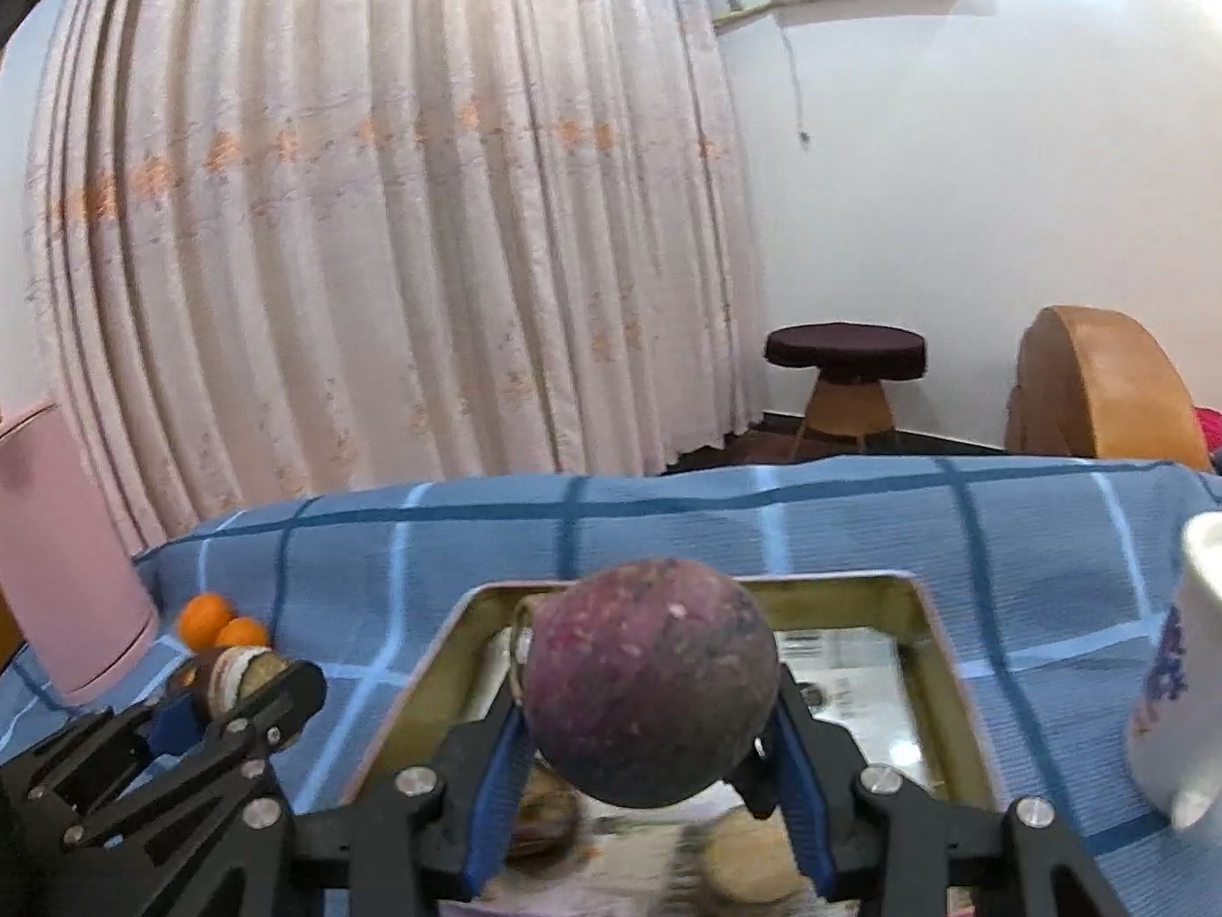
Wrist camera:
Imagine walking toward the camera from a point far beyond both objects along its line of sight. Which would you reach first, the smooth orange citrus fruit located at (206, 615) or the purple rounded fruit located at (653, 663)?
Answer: The smooth orange citrus fruit
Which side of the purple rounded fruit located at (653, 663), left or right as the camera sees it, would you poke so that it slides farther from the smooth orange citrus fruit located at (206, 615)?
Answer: Left
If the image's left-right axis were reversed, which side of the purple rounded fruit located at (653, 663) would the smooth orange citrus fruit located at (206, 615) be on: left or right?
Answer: Right
